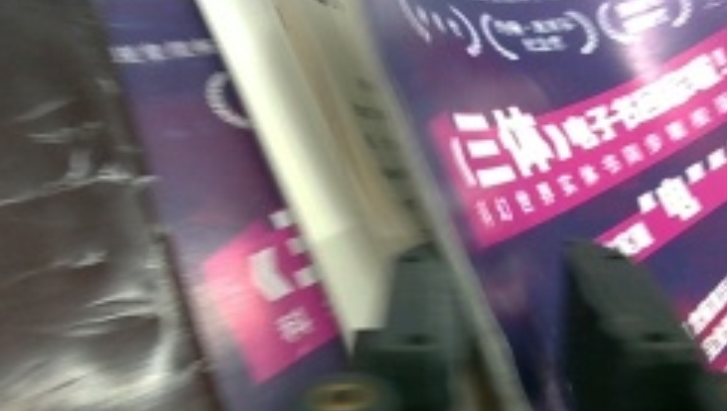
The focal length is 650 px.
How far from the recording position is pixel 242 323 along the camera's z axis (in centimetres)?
11.6

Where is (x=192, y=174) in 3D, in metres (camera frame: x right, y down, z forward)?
(-0.031, -0.006, 0.126)

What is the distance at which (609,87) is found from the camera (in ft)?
0.527

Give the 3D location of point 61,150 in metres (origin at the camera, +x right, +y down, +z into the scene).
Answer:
(-0.050, -0.009, 0.117)

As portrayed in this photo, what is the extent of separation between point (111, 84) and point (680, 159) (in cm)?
12.9

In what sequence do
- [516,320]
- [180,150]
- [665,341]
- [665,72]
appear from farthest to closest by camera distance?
[665,72] > [180,150] > [516,320] > [665,341]

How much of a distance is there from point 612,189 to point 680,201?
0.074 ft

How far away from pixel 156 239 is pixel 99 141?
0.020 metres

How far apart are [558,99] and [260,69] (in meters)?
0.069

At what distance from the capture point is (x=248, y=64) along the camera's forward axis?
14.1 centimetres

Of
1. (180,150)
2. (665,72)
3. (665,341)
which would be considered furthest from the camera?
(665,72)

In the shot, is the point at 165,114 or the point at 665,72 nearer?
the point at 165,114

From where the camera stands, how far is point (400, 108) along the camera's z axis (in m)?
0.122

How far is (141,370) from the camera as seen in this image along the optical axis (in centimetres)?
10.5

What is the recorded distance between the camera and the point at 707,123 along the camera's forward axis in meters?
0.163

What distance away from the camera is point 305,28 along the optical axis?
139 mm

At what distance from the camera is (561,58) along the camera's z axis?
0.160 meters

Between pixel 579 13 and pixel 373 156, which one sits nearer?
pixel 373 156

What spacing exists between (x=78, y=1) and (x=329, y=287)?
69 millimetres

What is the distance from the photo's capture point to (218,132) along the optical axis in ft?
0.432

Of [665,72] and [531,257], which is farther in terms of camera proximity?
[665,72]

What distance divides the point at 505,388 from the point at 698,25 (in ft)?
0.425

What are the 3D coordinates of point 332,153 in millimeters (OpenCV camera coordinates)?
(-6, -10, 135)
